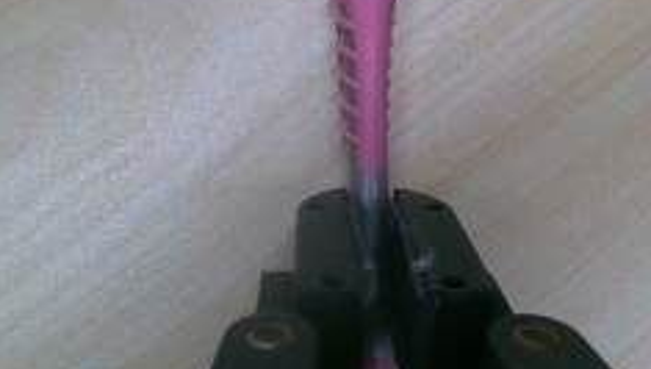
**Question:** Depth estimate for the pink toothbrush at (367, 48), please. Give it in inches. Leave out the unit.
**Answer:** 4

**Question:** What's the camera depth reading for point (427, 328), in inches? Leave out the unit.
**Answer:** 3

**Question:** Camera distance of point (400, 62), in inches? Leave out the unit.
**Answer:** 5

**Question:** How much distance separates the camera from point (81, 151), in inches? Leave out the unit.
**Answer:** 4

**Question:** Tell me the distance from the viewpoint to point (433, 153). Give it in inches. Leave out the unit.
**Answer:** 5

**Question:** Tell me how far into the scene point (40, 317) sits, measured from the camera. Give it in inches. Leave out the unit.
**Answer:** 4

**Question:** Find the depth of point (9, 117). Give it in inches. Leave out the unit.
**Answer:** 4

